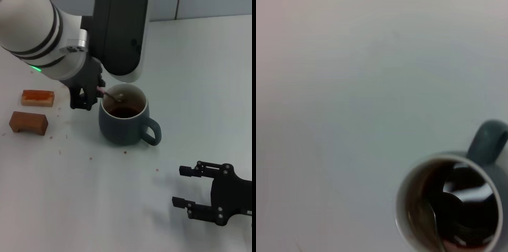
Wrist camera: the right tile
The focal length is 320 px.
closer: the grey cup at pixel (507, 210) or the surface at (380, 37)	The grey cup at pixel (507, 210).
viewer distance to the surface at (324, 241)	36.5 centimeters.
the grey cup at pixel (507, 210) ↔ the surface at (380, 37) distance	22.9 centimeters.
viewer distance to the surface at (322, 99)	39.2 centimeters.
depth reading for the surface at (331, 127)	38.1 centimeters.
